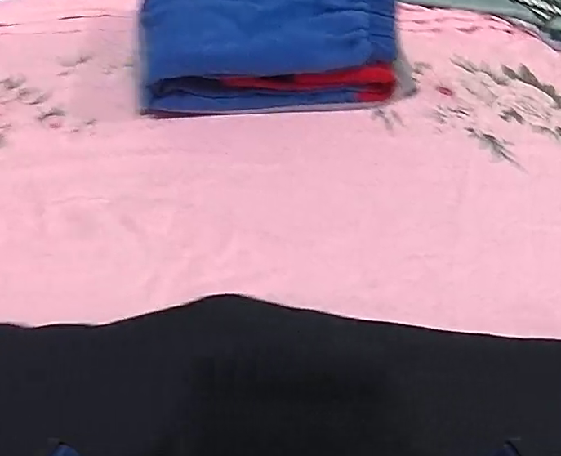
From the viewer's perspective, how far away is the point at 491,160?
438 mm

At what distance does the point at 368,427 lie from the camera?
0.231m

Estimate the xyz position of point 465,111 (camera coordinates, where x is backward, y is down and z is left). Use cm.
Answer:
(-49.0, -12.5, -18.9)

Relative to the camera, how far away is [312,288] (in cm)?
31.2

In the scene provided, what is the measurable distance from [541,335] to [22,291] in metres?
0.341

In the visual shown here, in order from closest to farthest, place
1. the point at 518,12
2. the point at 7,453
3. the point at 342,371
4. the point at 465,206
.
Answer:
the point at 7,453
the point at 342,371
the point at 465,206
the point at 518,12

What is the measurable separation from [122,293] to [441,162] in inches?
11.24

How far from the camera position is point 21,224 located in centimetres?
32.2

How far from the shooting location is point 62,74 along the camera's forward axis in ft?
1.490

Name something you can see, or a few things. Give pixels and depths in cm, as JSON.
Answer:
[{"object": "pink floral bed sheet", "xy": [282, 239], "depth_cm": 33.6}]

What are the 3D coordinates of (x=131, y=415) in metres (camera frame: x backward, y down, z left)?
(-0.220, 0.087, 0.071)

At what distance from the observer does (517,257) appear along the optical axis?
35.4cm

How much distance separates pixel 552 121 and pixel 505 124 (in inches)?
3.39

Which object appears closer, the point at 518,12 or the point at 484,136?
the point at 484,136

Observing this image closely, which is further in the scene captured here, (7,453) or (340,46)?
(340,46)

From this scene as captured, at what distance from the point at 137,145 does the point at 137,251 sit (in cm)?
11.1

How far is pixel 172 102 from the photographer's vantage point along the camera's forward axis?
0.405 m

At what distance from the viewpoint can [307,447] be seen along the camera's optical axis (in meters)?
0.221
